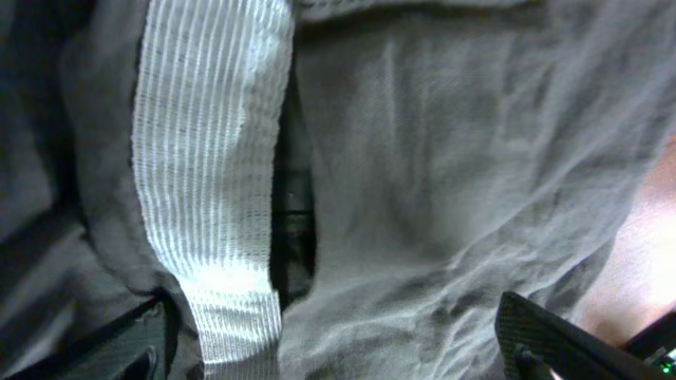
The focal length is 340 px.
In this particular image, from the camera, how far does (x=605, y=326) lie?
1.205 ft

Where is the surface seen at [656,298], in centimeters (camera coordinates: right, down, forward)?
(37.5, 12.7, 40.2)

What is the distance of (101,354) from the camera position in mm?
66

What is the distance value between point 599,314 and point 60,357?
1.395 ft

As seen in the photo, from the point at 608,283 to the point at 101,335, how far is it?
0.388m

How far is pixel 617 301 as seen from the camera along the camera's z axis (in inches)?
13.61

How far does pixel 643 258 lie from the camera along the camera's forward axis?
32.4 cm

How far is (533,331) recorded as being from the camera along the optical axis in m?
0.077

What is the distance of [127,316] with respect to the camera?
0.078m

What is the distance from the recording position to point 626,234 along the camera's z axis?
0.925ft

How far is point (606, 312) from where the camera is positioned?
1.140 feet

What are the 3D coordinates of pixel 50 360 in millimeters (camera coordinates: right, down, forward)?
(-52, 31, 61)

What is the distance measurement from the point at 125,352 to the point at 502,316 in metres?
0.093

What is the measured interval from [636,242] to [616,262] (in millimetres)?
25

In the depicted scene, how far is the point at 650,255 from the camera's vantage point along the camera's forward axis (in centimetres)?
32.8

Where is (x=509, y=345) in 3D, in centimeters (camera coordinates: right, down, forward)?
(4.4, 4.0, 8.8)
